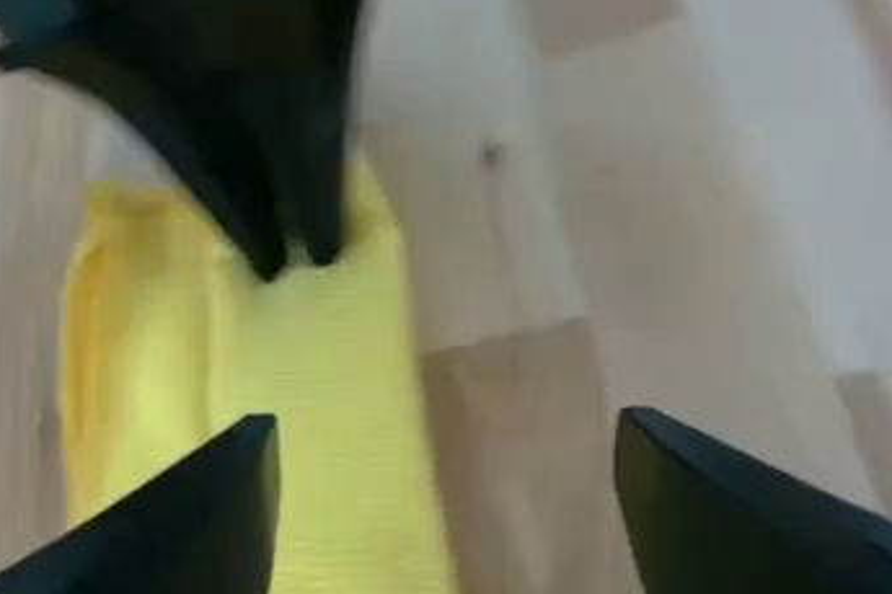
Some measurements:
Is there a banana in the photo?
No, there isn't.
Sideways, where's the towel seen at 308,424 compared to the fingertips, in cm? Reply in plain English.
It comes to 2.3cm to the left.
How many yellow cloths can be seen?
One.
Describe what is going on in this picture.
A folded yellow cloth lies on a wooden surface with patches of lighter and darker wood. Dark gripper parts reach in from the top and the lower corners, with the top ones over the cloth. The picture is rather blurry.
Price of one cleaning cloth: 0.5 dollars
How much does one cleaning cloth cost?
One cleaning cloth costs 0.5 dollars.
